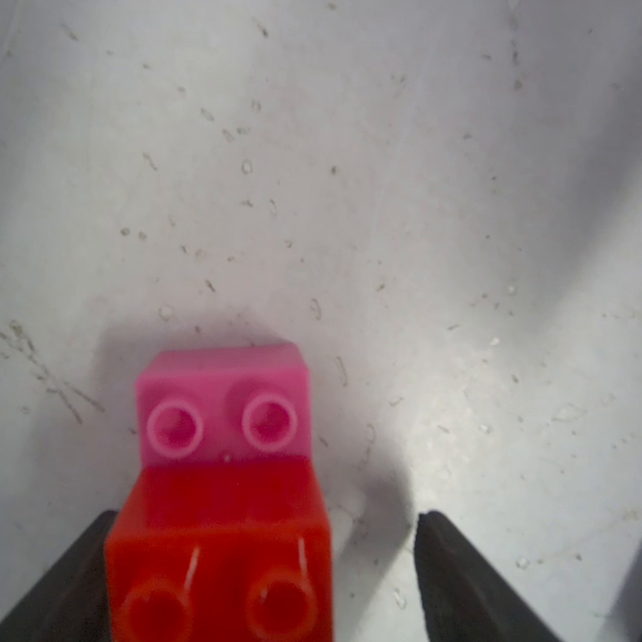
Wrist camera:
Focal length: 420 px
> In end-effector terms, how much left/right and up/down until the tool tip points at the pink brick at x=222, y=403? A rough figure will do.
Left by 1 centimeter, then up by 4 centimeters
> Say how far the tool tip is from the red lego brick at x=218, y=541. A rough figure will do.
4 centimeters
